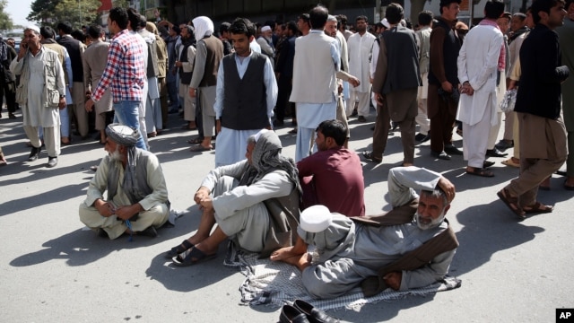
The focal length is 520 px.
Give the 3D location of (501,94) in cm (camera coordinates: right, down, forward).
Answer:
(296, -92, 713)

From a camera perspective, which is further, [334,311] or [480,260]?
[480,260]

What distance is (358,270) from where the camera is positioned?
11.5 feet

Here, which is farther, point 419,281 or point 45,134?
point 45,134

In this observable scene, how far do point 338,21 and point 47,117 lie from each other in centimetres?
533

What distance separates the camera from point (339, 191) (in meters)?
4.03

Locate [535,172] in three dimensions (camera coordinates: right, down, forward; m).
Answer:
(2.19, 0.10, 4.56)

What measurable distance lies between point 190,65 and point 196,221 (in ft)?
14.3

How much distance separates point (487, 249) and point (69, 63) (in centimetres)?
665

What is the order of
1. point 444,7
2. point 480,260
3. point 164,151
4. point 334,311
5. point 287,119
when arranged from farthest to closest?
1. point 287,119
2. point 164,151
3. point 444,7
4. point 480,260
5. point 334,311

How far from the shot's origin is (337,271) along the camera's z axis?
3447mm

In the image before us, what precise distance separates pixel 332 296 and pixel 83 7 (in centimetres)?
5117

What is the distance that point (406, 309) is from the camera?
330cm

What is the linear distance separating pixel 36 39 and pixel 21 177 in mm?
1851

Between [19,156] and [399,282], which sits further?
[19,156]

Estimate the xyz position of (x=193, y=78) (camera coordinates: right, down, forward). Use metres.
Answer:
(-1.35, -1.19, 7.44)

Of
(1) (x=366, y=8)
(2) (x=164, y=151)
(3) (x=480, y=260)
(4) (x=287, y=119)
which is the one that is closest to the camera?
(3) (x=480, y=260)

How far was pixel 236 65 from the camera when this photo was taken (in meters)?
5.27

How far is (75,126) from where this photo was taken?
30.7ft

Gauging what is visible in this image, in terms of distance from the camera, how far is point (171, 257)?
414cm

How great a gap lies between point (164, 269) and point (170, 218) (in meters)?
0.94

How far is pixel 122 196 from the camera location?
14.9 feet

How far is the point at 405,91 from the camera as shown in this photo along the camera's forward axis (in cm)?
619
